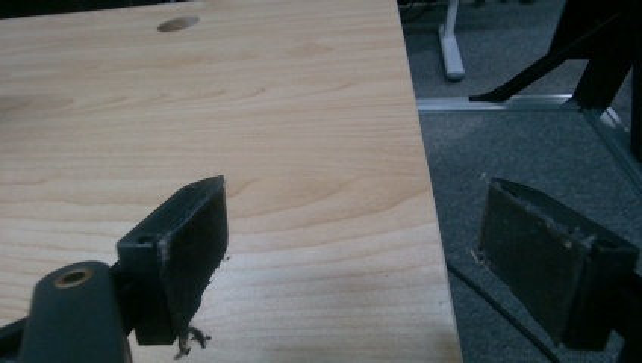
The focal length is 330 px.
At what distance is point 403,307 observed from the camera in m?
0.123

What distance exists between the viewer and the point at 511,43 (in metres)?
1.503

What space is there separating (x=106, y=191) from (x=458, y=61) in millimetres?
1449

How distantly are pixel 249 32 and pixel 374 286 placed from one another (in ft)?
0.988

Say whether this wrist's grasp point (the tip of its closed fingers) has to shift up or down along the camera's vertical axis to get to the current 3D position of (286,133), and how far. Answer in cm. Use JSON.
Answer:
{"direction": "up", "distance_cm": 3.6}

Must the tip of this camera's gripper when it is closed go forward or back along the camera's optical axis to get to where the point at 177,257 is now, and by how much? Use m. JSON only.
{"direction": "back", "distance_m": 0.043}

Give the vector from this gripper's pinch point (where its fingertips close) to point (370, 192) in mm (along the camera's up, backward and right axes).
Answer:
(1, -53, 16)

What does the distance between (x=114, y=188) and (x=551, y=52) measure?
130.7cm

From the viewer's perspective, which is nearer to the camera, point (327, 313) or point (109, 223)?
point (327, 313)

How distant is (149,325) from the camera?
0.069 meters

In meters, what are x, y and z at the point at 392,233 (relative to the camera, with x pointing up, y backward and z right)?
(-0.023, -0.147, 0.032)

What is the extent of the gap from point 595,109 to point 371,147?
129.3 cm

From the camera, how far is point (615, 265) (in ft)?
0.199

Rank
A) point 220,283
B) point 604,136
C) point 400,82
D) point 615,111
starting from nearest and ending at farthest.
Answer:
point 220,283 → point 400,82 → point 604,136 → point 615,111

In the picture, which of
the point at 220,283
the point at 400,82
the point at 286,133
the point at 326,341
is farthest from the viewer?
the point at 400,82

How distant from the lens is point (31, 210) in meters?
0.186

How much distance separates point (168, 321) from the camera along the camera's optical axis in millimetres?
68

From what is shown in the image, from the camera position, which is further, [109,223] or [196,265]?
[109,223]

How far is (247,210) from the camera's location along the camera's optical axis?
0.548ft

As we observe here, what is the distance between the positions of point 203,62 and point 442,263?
26.9 centimetres

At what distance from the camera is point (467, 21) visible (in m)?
1.724

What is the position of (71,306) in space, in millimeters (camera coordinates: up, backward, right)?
(-21, -54, -41)

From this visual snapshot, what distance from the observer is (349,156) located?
186 mm

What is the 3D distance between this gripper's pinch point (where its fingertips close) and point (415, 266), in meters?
0.047

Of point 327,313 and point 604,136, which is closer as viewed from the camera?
point 327,313

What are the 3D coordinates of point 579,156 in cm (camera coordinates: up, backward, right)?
(7.4, -98.0, 77.6)

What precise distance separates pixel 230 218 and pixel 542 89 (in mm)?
1404
